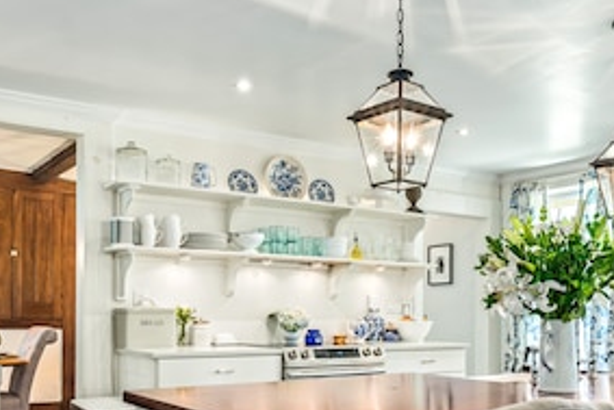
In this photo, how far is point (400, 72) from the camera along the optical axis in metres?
2.38

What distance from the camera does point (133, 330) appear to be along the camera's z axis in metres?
4.48

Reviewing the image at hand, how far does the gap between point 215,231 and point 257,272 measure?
458 mm

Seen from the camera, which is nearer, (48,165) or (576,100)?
(576,100)

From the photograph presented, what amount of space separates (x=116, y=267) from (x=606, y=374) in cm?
303

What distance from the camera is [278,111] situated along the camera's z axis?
4.85m

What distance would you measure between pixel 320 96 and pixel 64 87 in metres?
1.49

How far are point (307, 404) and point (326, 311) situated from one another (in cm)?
369

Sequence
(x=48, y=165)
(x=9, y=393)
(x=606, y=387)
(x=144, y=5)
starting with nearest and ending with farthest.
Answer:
(x=606, y=387) < (x=144, y=5) < (x=9, y=393) < (x=48, y=165)

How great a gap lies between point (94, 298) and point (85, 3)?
205 centimetres

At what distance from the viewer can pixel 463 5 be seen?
3.12 metres

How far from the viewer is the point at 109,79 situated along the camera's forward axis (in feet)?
13.8

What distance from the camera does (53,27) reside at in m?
3.44

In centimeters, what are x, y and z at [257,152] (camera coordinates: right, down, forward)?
(-37, -37, 549)

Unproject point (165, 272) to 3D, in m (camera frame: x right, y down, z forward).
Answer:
(-0.97, 0.48, 5.01)

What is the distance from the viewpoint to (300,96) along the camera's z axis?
177 inches

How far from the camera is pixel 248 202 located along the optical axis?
531cm

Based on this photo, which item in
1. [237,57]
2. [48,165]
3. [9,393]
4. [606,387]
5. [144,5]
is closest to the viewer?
[606,387]

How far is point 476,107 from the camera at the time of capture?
15.2 ft

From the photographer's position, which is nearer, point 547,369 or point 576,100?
point 547,369

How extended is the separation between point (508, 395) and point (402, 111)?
3.20ft

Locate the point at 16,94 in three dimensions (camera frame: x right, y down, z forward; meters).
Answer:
(-1.71, -0.63, 4.44)

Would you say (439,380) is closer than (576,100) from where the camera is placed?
Yes
